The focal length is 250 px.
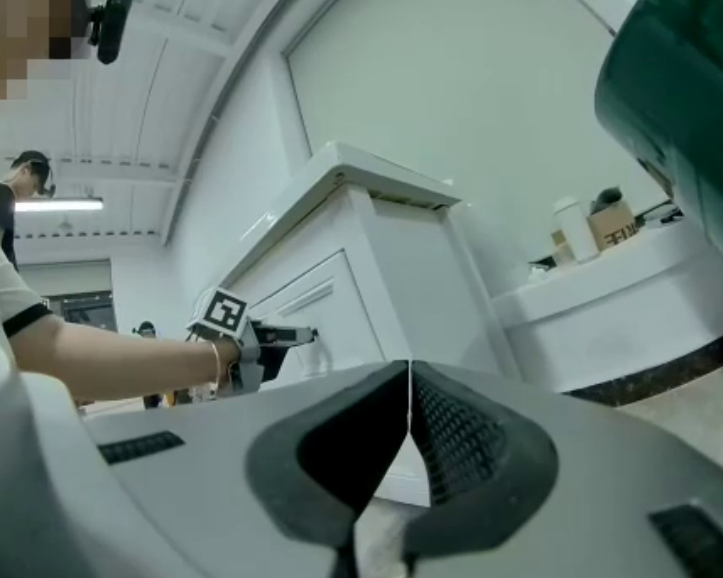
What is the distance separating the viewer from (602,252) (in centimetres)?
50.3

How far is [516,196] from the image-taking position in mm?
734

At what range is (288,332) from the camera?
44.7 cm

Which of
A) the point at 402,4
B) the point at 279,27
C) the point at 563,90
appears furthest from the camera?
the point at 279,27

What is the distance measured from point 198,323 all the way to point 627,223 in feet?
3.436

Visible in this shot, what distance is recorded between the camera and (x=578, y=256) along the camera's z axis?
1.750 feet

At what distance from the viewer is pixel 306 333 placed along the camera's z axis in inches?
18.55

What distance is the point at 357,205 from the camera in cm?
37.9

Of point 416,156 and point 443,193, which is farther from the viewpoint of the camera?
point 416,156

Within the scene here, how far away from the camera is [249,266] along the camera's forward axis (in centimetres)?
62.9

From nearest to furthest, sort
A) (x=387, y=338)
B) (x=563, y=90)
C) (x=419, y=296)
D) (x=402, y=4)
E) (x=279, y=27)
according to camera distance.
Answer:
(x=387, y=338) → (x=419, y=296) → (x=563, y=90) → (x=402, y=4) → (x=279, y=27)

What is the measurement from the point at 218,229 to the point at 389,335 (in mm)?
2267

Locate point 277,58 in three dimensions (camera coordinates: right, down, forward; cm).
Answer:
(-71.2, -163.7, 142.5)

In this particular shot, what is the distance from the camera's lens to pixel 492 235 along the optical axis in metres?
0.710

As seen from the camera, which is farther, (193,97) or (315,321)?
(193,97)

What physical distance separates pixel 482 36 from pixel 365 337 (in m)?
1.181

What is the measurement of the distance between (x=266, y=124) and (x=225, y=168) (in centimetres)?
75.9

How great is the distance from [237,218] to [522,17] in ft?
6.783

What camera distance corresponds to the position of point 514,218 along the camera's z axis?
0.758 metres

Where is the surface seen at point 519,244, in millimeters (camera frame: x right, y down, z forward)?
(544, -141, 765)

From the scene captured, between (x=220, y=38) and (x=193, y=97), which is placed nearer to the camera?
(x=220, y=38)

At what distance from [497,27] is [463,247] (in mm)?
932

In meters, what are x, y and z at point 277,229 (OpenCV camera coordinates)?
(-0.161, -0.109, 0.478)
